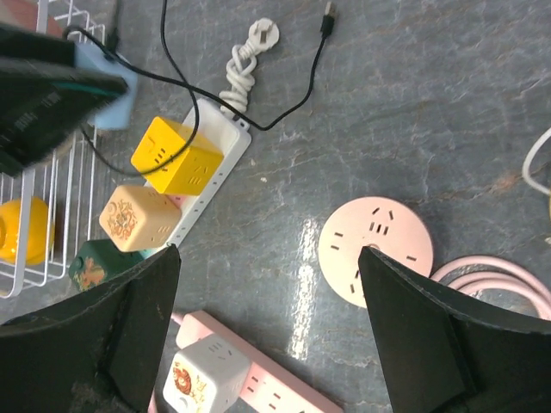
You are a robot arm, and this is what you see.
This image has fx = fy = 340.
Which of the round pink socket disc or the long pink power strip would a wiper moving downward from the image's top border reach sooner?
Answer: The round pink socket disc
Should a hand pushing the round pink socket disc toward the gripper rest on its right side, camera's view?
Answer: Yes
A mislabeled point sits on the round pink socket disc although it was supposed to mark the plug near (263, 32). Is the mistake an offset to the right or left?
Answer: Right
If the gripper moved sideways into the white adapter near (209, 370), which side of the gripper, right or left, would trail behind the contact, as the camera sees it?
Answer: Right
